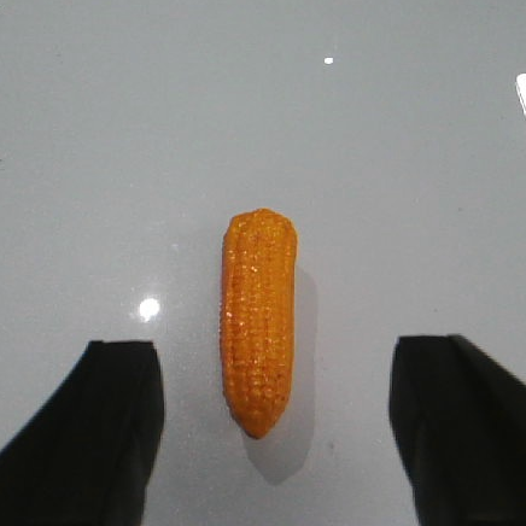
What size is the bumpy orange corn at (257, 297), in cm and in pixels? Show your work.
Real span ≈ 13.1 cm
Edges: (253, 437), (261, 209)
Span in pixels = sqrt((261 - 253)^2 + (437 - 209)^2) = 228 px
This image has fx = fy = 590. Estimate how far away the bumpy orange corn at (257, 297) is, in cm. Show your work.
Depth = focal length * real span / span in pixels = 590 * 13.1 / 228 = 33.9 cm
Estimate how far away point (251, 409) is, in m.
0.30
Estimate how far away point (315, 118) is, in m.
0.47
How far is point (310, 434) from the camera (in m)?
0.32
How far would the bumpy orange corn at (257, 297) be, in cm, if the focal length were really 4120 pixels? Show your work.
Depth = focal length * real span / span in pixels = 4120 * 13.1 / 228 = 236.7 cm
